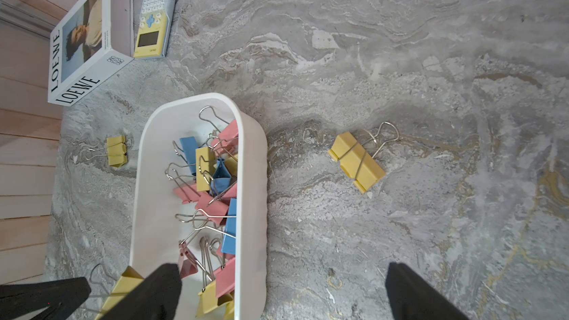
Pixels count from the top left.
> Left/right offset of the loose yellow clip near column 355, row 161 with respect to the end effector?
right 0.06 meters
